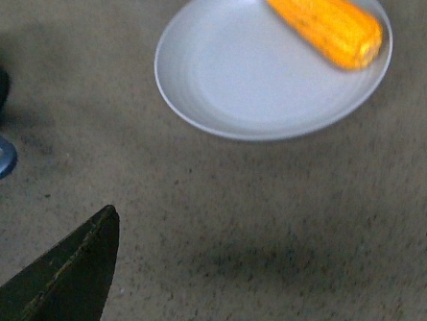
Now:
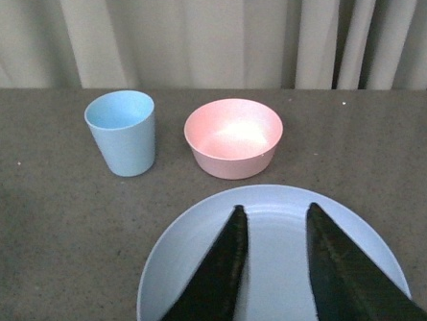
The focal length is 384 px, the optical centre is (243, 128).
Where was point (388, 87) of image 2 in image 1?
out of view
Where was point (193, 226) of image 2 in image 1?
[198, 16]
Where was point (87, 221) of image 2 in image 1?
[111, 32]
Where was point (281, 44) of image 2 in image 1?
out of view
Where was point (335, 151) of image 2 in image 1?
out of view
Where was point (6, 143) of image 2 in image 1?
out of view
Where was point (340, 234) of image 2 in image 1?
on the gripper
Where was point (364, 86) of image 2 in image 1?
out of view
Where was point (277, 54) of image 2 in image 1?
out of view
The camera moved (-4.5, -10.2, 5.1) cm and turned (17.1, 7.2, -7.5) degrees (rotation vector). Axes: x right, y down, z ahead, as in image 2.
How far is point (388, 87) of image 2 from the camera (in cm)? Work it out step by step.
Same point in image 1: out of view, so can't triangulate
Depth ~ 63.3 cm
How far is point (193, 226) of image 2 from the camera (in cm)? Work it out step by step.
Same point in image 1: (198, 16)
Lens distortion: small
Without the rotation = (198, 16) rotated by (-17.1, -7.2, 7.5) degrees = (158, 125)
Disparity in y = 125 - 226 = -101 px
Pixels from centre = 125 - 128 = -3 px
Depth = (focal length * move down - pixels from centre * move ahead) / disparity = (384 * (-10.2) - (-3) * 5.1) / (-101) = (-3916.8 - (-15.3)) / (-101) = -3901.5 / (-101) = 38.6 cm
